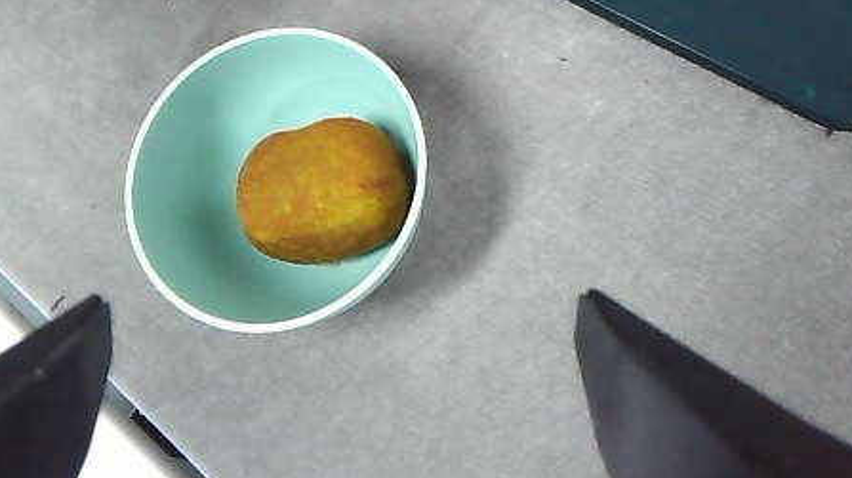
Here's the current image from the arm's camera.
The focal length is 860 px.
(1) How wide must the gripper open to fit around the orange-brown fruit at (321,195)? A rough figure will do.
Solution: 7 cm
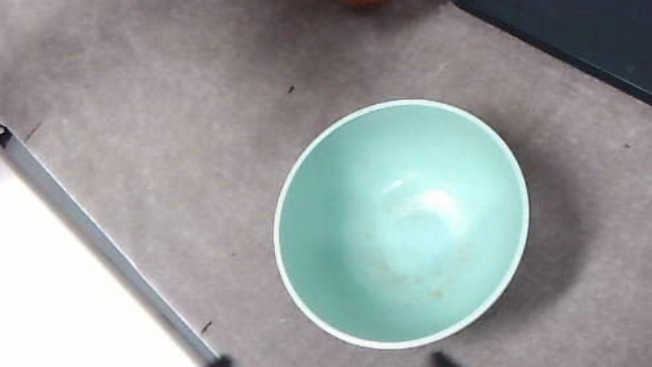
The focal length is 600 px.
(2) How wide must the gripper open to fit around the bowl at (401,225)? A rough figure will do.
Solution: 12 cm
